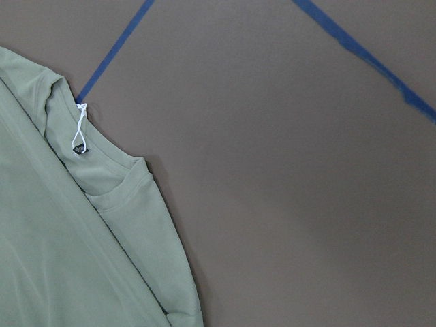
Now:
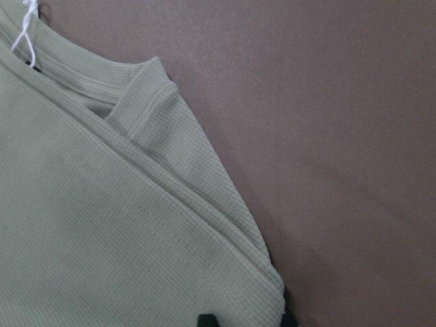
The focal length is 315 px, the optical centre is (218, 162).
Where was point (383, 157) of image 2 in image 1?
[242, 236]
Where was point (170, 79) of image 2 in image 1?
[149, 171]
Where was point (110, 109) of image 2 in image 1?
[120, 180]
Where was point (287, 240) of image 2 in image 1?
[194, 266]
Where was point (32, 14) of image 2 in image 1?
[83, 117]
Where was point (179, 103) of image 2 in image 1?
[152, 185]
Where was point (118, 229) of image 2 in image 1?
[122, 244]
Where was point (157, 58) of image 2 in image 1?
[143, 158]
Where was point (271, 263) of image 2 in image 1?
[186, 275]
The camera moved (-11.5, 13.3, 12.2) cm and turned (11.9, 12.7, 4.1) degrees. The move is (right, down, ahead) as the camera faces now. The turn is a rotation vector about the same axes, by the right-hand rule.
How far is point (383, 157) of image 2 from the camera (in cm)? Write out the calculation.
In image 1: (242, 236)
Lens distortion: small
Corrected for the turn = (242, 236) rotated by (-11.9, -12.7, -4.1) degrees = (179, 311)
Parallax in x = 179 - 383 = -204 px
Pixels from centre = 179 - 218 = -39 px
Depth = (focal length * move right - pixels from centre * move ahead) / parallax = (315 * (-11.5) - (-39) * 12.2) / (-204) = (-3622.5 - (-475.8)) / (-204) = -3146.7 / (-204) = 15.4 cm
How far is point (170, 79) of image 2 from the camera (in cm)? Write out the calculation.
In image 1: (149, 171)
Lens distortion: small
Corrected for the turn = (149, 171) rotated by (-11.9, -12.7, -4.1) degrees = (70, 250)
Parallax in y = 250 - 79 = 171 px
Pixels from centre = 250 - 162 = 88 px
Depth = (focal length * move down - pixels from centre * move ahead) / parallax = (315 * 13.3 - 88 * 12.2) / 171 = (4189.5 - 1073.6) / 171 = 3115.9 / 171 = 18.2 cm
